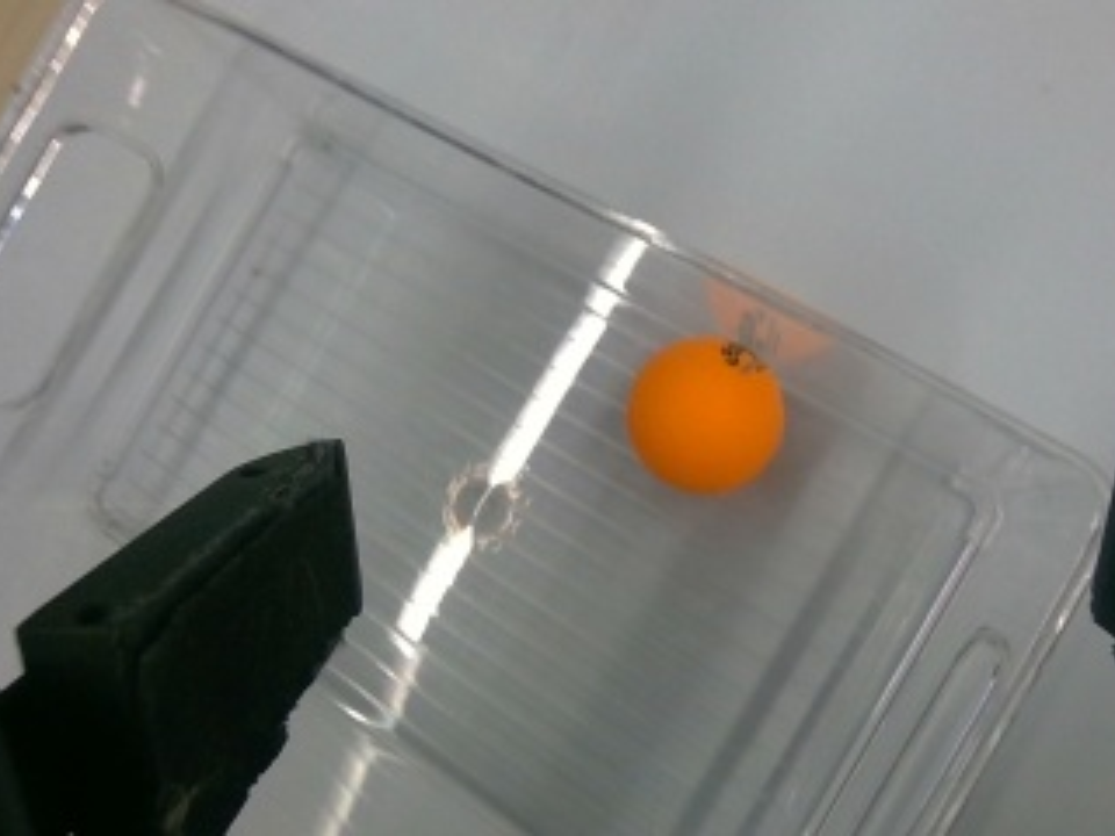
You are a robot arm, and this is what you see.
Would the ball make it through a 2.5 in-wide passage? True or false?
True

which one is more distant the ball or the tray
The tray

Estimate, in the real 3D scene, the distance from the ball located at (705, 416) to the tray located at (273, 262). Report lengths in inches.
Roughly 6.7 in

